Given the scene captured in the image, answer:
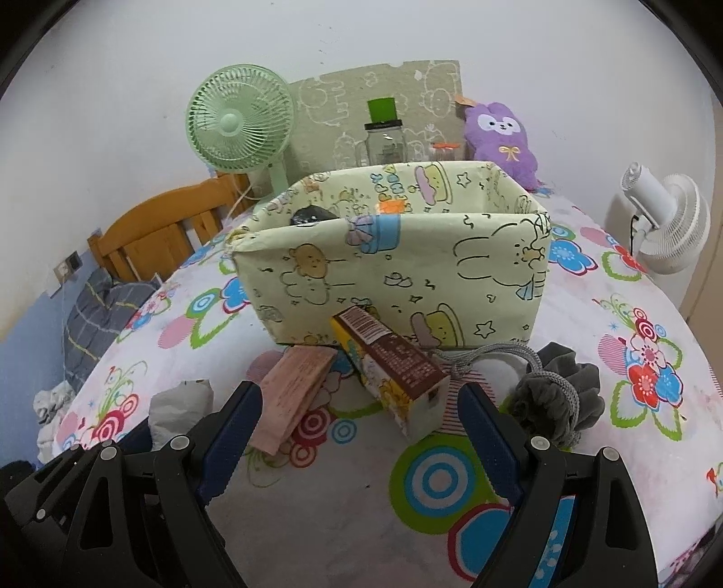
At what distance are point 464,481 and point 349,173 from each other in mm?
270

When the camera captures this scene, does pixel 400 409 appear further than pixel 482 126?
No

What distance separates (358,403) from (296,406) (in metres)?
0.038

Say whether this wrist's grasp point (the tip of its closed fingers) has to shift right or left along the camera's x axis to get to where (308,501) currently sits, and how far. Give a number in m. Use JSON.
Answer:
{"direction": "left", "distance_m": 0.028}

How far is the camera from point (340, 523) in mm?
110

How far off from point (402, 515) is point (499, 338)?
0.394ft

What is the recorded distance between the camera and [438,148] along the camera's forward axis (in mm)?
460

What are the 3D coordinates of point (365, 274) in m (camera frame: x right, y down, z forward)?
(0.003, -0.020, 0.154)

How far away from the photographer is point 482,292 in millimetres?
145

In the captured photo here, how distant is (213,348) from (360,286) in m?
0.165

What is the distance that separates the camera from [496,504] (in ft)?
0.330

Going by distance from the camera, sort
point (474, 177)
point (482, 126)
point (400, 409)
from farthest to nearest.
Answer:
point (482, 126), point (474, 177), point (400, 409)

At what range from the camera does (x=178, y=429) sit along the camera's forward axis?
4.30 inches

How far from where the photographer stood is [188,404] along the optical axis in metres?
0.121

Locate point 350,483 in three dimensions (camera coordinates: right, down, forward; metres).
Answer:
(-0.005, 0.092, 0.127)

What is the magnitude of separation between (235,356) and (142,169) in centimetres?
87.7

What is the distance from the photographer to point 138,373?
223 millimetres

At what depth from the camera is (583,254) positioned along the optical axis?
0.791ft

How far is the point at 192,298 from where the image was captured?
1.052 ft

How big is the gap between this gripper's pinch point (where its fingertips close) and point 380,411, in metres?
0.040

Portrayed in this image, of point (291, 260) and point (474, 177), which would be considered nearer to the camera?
point (291, 260)

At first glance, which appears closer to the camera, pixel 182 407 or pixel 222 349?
pixel 182 407

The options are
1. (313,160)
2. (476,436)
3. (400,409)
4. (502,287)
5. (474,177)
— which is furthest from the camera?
(313,160)

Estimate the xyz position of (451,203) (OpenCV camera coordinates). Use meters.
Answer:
(0.090, -0.104, 0.249)

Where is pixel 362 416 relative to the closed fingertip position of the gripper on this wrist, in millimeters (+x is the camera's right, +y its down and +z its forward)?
(0, 28, 30)

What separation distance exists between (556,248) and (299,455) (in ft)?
1.070

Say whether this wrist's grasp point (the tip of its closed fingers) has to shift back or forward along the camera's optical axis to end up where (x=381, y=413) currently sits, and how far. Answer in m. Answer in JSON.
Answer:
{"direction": "forward", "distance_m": 0.029}
